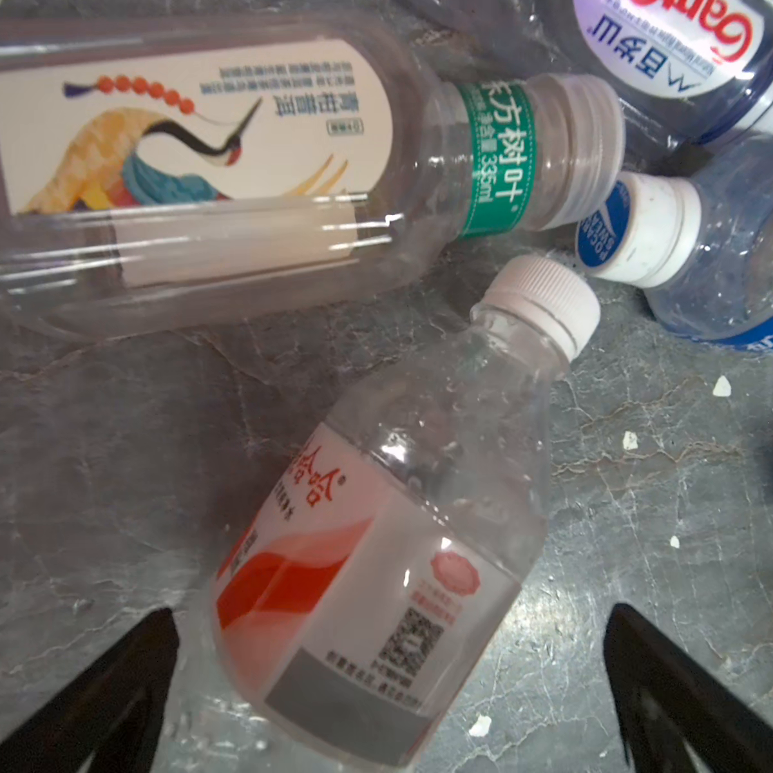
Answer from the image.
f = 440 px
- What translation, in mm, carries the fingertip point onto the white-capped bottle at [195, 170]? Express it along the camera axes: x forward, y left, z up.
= -5, 39, 92
